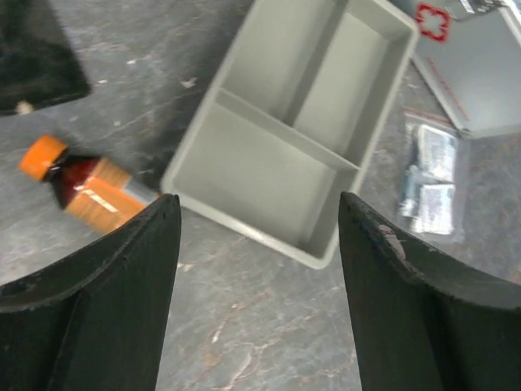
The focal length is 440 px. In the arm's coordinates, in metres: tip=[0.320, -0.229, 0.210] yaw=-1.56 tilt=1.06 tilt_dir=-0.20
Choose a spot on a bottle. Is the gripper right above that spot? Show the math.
Bottle: pixel (100, 193)
Where the gripper would land: (170, 208)
Offset right in the picture: about -0.050 m
Offset up in the picture: about 0.010 m
Picture right, in the arm's axes = (cos(yaw), sin(yaw)) = (cos(-1.56), sin(-1.56)) = (0.011, -1.000)
Picture up, in the arm's axes = (-sin(yaw), cos(yaw)) = (1.000, 0.011)
Move = offset right * picture right + offset up * picture up = -0.050 * (0.011, -1.000) + 0.010 * (1.000, 0.011) = (0.009, 0.050) m
Goal = tip + move = (0.320, -0.229) + (0.009, 0.050) = (0.329, -0.179) m
Length of the move = sqrt(0.009^2 + 0.050^2) = 0.051 m
Lined up (within 0.02 m)? 0.051 >= 0.02, so no
